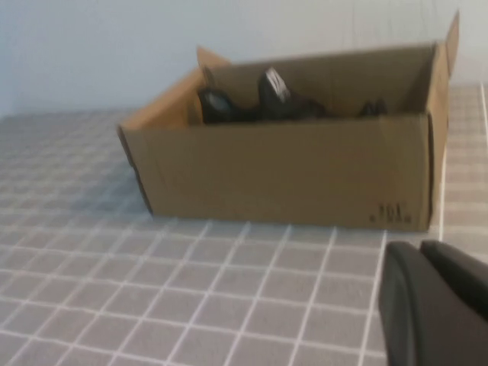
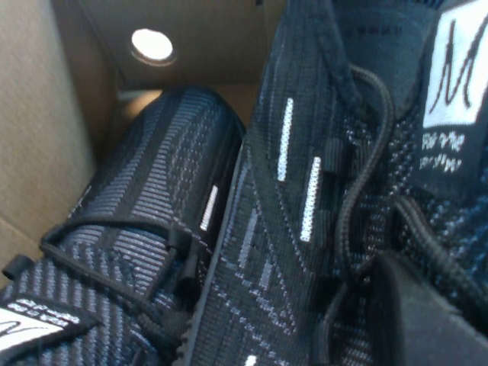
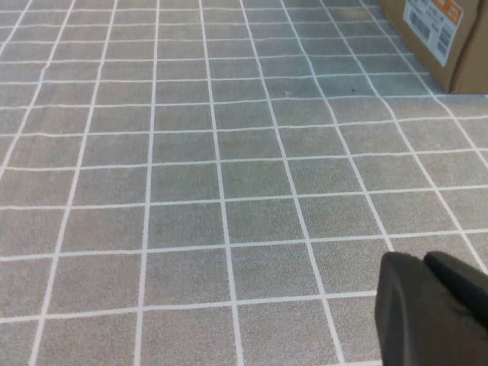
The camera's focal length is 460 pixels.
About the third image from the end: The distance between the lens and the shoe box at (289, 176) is 45.2 cm.
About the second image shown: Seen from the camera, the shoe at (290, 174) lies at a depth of 13.9 cm.
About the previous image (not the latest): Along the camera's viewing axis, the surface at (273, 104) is 15.0 cm out.
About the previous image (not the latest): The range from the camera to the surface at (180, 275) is 17.9 cm.
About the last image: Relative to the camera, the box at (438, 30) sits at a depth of 40.6 cm.
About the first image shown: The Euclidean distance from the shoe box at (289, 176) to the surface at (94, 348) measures 23.6 cm.
